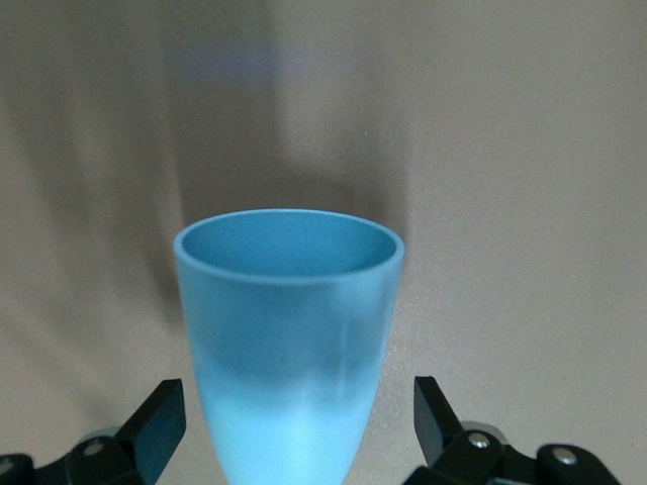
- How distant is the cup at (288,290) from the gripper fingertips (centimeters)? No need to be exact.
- About 7 centimeters
